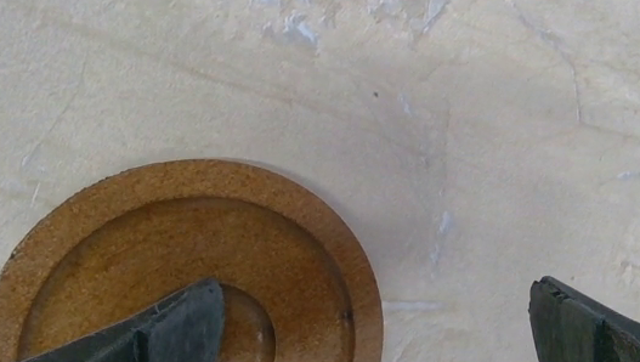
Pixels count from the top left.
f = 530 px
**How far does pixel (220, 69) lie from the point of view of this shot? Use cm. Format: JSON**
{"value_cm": 16.0}

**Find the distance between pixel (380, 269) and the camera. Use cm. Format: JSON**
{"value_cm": 17.9}

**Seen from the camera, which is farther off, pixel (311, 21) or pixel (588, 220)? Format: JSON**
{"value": "pixel (588, 220)"}

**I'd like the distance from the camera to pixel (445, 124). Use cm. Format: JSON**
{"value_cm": 18.7}

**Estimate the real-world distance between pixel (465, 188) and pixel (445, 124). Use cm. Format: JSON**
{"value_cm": 2.5}

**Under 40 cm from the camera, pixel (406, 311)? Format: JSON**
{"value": true}

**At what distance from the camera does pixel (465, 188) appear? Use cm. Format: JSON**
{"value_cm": 19.0}

